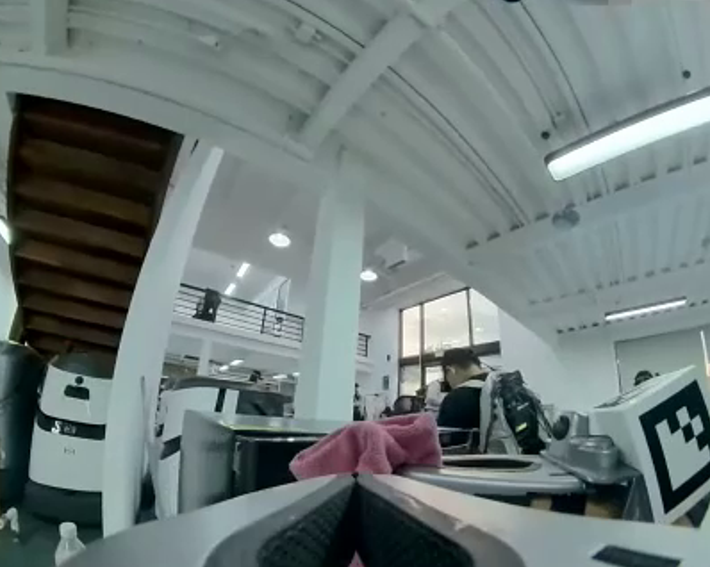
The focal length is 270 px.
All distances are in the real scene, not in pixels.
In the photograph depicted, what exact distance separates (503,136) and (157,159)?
2322 millimetres

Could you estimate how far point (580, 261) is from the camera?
265.7 centimetres

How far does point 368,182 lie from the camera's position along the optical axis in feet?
6.55

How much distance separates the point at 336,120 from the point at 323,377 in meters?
1.44

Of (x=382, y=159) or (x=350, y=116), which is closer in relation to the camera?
(x=350, y=116)

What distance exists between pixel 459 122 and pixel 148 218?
227.9 centimetres

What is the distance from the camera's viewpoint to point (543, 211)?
2.16 meters

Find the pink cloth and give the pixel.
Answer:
[370, 446]

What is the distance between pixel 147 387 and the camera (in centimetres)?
115.6

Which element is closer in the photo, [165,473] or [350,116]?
[165,473]

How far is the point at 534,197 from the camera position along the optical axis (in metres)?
2.04

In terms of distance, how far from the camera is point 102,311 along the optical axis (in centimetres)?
196.3

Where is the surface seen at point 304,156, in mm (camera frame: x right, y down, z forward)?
(-312, -812, 1672)

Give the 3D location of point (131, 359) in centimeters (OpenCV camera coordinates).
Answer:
(-98.7, 28.8, 94.5)

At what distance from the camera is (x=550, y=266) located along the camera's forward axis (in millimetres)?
2869

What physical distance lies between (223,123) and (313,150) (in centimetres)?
55.7

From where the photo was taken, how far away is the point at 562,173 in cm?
140.3

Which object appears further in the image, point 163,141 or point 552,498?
point 163,141
